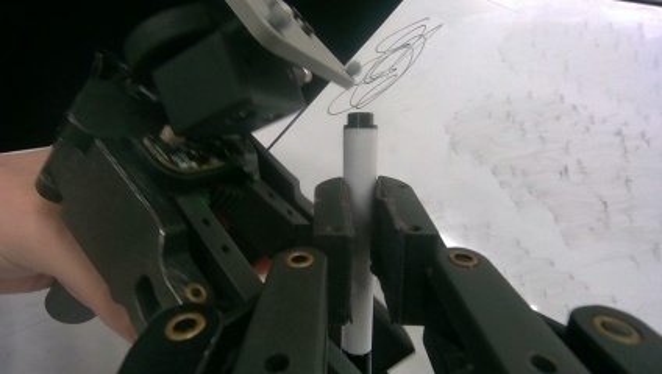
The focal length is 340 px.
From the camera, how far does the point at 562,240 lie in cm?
18.7

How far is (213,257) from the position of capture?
110 mm

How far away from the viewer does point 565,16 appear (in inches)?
9.78

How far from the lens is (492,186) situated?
21.7 centimetres

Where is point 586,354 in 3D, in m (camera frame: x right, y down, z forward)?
(0.040, 0.027, 0.053)

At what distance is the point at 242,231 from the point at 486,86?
0.679 ft

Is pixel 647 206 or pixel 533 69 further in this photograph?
pixel 533 69

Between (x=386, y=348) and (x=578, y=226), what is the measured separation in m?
0.13

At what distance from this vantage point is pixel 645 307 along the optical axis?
0.16 m

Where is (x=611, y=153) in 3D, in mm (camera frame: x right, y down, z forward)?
(164, -19, 196)

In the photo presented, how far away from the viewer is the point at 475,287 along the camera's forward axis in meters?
0.06

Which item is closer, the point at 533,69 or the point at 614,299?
the point at 614,299

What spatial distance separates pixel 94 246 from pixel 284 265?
96mm

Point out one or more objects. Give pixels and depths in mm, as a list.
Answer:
- white marker (358, 156): 104 mm

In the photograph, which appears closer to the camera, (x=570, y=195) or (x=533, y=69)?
(x=570, y=195)

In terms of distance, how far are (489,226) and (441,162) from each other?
5.6 centimetres

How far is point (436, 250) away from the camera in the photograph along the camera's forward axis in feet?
0.25

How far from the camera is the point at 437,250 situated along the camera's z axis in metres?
0.08
